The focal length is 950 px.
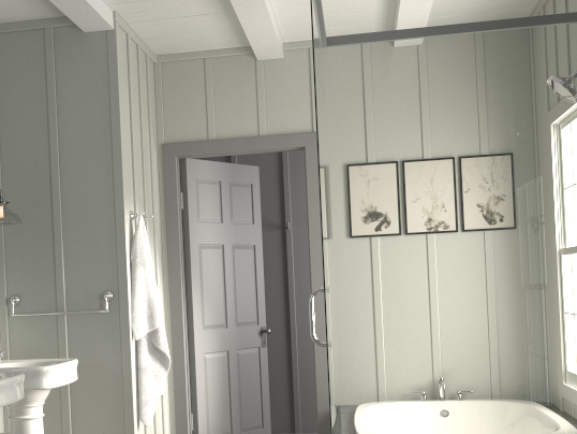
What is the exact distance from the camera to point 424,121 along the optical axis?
3229 millimetres

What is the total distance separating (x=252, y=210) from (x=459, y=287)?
3742mm

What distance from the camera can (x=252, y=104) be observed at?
6.20 meters

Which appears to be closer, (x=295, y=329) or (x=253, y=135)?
(x=253, y=135)

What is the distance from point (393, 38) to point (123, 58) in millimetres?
2535

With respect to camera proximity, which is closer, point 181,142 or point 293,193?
point 181,142

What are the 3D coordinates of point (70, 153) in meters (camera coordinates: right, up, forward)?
(-1.21, 0.36, 5.22)

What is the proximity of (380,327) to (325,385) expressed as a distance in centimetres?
291

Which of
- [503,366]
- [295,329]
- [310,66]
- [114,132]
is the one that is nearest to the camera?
[503,366]

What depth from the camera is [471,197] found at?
3.20 meters

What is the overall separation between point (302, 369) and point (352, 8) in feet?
14.7

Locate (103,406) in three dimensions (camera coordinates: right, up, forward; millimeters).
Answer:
(-1016, -1044, 5108)

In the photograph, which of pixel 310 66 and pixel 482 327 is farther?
pixel 310 66

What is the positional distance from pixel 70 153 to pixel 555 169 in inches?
114

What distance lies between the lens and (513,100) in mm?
3214

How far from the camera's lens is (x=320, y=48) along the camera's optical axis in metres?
3.27

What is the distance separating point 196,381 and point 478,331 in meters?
3.29

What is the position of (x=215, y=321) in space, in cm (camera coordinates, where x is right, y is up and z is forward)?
(-49, -70, 636)

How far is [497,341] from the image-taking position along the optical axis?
3.16 meters

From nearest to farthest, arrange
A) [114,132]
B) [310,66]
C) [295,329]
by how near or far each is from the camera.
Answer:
1. [114,132]
2. [310,66]
3. [295,329]

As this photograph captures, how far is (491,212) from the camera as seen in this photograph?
3195 mm

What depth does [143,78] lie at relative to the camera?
5.91 metres

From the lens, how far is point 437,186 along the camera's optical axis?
3.21 metres
